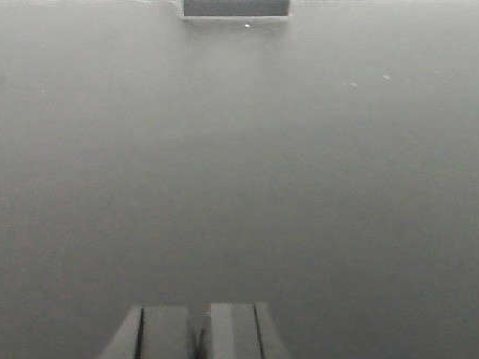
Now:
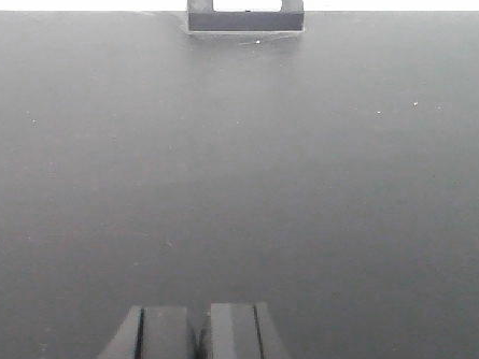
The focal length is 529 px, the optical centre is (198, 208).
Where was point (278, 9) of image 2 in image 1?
out of view
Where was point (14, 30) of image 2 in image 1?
[23, 16]
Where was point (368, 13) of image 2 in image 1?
[351, 1]
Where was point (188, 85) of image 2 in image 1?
[183, 62]
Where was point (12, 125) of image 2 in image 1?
[25, 95]
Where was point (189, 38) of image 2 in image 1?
[185, 22]
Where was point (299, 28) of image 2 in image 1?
[286, 14]
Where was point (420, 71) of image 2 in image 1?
[394, 50]
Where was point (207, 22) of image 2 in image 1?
[200, 7]
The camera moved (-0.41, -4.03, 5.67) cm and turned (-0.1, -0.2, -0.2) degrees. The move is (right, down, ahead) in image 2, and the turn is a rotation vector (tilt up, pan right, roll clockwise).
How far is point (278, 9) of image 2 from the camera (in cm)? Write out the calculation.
In image 1: out of view, so can't triangulate
Estimated depth ≈ 67.7 cm
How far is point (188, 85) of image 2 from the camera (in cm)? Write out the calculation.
In image 1: (183, 62)
Lens distortion: small
Corrected for the turn = (183, 62) rotated by (0.1, 0.2, 0.2) degrees = (185, 61)
Parallax in y = 61 − 85 = -24 px
Pixels from centre = 61 − 208 = -147 px
Depth = (focal length × move down − pixels from centre × move ahead) / parallax = (529 × (-4.03) − (-147) × 5.67) / (-24) = (-2131.87 − (-833.49)) / (-24) = -1298.38 / (-24) = 54.1 cm
